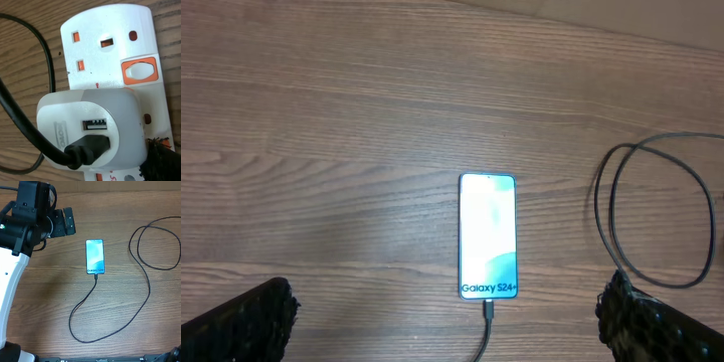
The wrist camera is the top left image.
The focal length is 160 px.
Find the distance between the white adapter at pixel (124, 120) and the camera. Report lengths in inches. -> 3.1 inches
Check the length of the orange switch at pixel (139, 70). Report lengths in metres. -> 0.022 metres
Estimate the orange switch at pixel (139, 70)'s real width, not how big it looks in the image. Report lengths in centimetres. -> 1.5 centimetres
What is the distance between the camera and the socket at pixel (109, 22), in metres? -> 0.110 metres
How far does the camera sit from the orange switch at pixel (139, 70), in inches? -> 4.1 inches
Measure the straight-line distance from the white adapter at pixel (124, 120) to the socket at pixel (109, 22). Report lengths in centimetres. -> 6.8 centimetres
